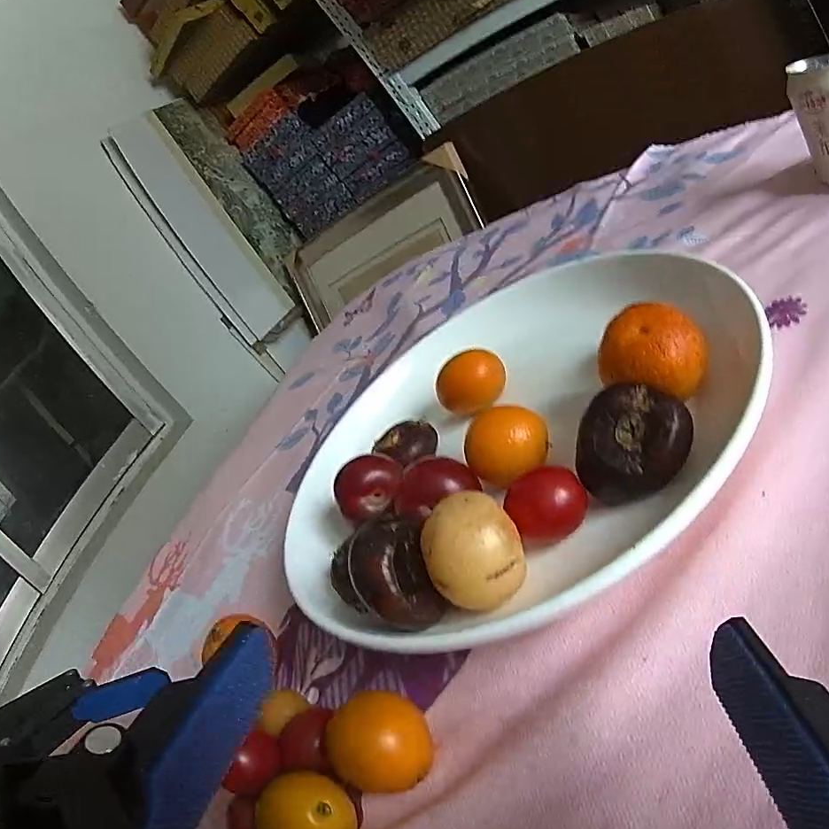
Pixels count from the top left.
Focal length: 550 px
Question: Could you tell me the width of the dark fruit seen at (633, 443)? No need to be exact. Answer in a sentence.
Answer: From the image, the width of the dark fruit seen at (633, 443) is estimated at 42 mm.

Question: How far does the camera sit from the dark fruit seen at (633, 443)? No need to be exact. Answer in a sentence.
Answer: Relative to the camera, the dark fruit seen at (633, 443) sits at a depth of 190 mm.

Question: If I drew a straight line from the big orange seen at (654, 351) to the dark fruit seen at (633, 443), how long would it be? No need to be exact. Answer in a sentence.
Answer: The distance of the big orange seen at (654, 351) from the dark fruit seen at (633, 443) is about 40 mm.

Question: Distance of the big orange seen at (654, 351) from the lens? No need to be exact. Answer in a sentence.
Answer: The distance from the camera to the big orange seen at (654, 351) is 202 mm.

